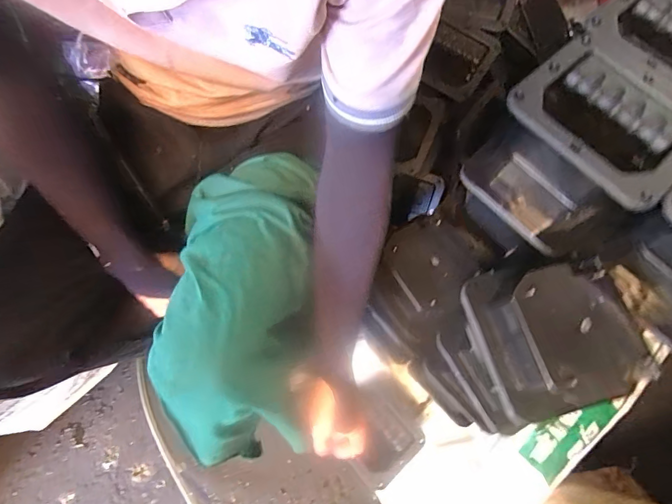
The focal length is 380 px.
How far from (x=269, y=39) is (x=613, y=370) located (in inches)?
15.13

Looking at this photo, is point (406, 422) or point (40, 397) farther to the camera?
point (406, 422)

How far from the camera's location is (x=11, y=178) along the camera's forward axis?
1.278ft

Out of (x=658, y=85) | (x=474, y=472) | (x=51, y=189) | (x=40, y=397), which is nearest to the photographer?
(x=658, y=85)

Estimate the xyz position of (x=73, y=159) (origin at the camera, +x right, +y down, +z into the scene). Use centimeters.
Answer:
(-29.4, -10.4, 41.4)

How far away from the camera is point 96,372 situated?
0.650m

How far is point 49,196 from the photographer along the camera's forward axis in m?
0.403

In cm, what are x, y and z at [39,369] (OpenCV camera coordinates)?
(-31.5, 12.5, 39.1)

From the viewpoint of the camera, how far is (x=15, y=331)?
384 millimetres

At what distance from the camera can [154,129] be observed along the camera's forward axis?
17.13 inches

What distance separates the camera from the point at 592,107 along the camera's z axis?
0.367 metres

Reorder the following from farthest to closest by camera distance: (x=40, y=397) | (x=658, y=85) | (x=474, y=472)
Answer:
1. (x=474, y=472)
2. (x=40, y=397)
3. (x=658, y=85)

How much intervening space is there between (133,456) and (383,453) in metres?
0.460

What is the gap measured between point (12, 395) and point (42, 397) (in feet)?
0.905

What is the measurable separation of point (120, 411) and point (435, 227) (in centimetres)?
66.8

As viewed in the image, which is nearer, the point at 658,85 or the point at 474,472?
the point at 658,85

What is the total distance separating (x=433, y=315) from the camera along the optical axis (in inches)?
20.14

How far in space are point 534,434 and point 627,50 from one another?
0.587m

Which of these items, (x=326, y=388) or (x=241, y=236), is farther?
(x=326, y=388)

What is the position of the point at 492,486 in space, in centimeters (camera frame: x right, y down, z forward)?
(26.5, 40.0, 66.8)

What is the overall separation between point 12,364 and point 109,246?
149 mm

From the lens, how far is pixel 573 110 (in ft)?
1.243

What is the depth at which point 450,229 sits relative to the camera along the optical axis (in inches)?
20.55
